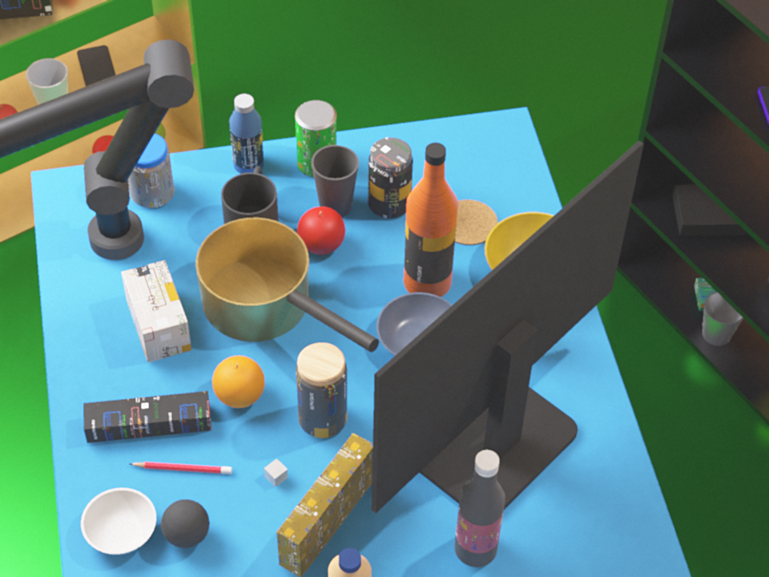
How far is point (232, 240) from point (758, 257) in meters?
1.295

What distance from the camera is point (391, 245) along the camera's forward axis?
2.502m

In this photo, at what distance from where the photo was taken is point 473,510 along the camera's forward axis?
6.698 ft

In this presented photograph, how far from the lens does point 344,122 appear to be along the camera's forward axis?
3.777 meters

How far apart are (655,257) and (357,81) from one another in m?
0.879

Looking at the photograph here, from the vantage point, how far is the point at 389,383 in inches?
72.57

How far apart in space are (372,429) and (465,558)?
0.253m

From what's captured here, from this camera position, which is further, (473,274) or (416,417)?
(473,274)

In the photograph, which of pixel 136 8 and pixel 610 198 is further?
pixel 136 8

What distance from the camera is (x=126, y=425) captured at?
2.243 metres

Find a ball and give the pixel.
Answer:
[185,523]

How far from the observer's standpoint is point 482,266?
247.9 cm

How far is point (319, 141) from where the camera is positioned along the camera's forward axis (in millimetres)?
2514

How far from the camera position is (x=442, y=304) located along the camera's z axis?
2.396 meters

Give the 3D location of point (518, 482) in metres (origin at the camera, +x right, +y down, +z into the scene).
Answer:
(0.191, 0.275, 2.226)

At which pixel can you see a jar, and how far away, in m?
[321, 390], 2.174 m

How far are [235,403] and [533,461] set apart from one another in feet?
1.442

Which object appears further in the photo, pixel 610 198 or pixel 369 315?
pixel 369 315

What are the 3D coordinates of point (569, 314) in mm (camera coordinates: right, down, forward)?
(262, 37, 2206)
